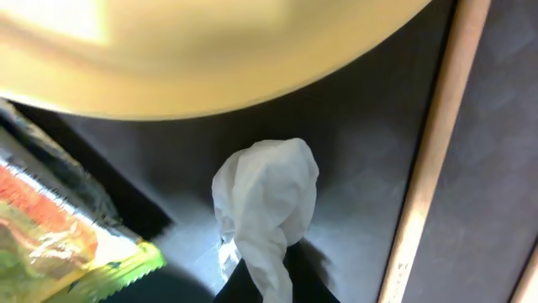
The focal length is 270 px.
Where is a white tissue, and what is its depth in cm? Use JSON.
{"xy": [266, 177], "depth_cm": 7.4}
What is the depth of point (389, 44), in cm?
8.2
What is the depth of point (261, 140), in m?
0.090
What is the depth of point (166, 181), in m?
0.094
